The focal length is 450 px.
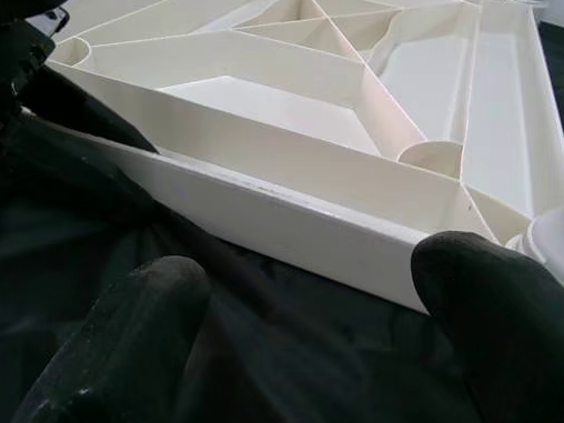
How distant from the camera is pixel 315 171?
0.627 ft

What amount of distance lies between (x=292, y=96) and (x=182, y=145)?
0.089 metres

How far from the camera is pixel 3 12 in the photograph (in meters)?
0.132

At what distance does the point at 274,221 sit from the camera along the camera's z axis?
16.3cm

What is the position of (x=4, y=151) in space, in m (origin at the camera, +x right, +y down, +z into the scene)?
(-0.095, -0.020, 0.153)

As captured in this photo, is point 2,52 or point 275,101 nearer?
point 2,52

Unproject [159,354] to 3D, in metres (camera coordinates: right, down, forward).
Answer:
(-0.019, 0.022, 0.069)

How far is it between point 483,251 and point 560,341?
0.024 m

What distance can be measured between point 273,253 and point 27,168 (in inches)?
3.74

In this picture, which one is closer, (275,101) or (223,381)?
(223,381)

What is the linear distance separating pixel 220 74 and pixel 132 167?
0.391 feet

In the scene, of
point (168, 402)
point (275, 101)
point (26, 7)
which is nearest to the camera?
point (168, 402)

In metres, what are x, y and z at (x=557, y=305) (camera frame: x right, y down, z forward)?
(0.040, 0.014, 0.065)

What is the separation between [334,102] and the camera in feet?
0.881

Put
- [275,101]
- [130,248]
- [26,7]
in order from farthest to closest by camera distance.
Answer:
[275,101] → [130,248] → [26,7]

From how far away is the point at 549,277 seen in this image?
2.83 inches

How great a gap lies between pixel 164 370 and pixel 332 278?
0.350 ft

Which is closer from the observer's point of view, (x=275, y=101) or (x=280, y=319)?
(x=280, y=319)

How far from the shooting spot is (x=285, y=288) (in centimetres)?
16.9

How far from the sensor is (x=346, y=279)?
0.547 feet

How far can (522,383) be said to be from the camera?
64 millimetres

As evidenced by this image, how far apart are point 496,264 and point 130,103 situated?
0.182 metres

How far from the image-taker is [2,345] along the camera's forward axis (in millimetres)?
142
